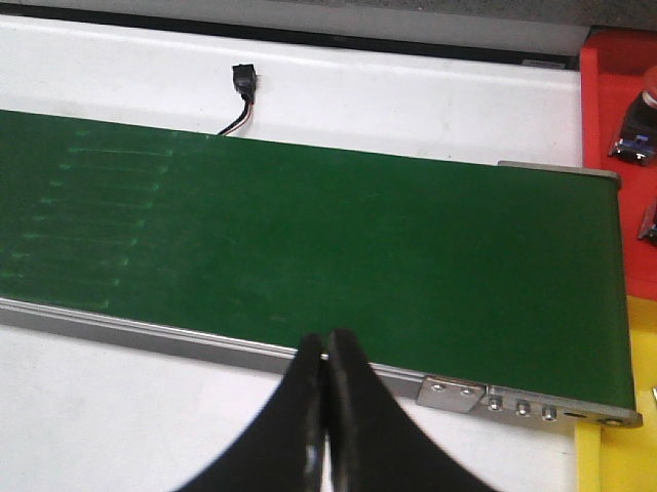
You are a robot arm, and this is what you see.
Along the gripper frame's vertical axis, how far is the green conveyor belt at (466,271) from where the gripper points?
2.3 in down

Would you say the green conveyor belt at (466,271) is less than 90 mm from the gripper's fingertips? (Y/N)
N

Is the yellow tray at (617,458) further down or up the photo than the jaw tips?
down

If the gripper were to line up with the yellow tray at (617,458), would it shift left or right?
right

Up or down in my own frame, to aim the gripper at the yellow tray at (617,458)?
down

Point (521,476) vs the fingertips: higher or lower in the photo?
lower

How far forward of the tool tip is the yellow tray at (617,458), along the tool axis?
5.9 in

